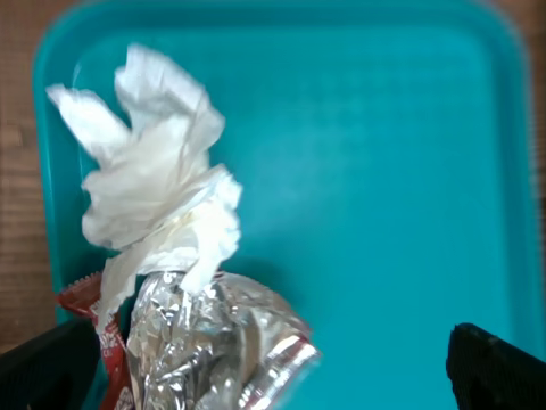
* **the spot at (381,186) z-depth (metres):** 0.25
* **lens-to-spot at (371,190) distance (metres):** 0.24
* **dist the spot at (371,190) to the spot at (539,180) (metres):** 0.13
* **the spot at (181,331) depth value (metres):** 0.20
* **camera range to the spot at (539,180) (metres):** 0.27
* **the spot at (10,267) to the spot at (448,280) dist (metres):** 0.27
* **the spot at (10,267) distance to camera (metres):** 0.21
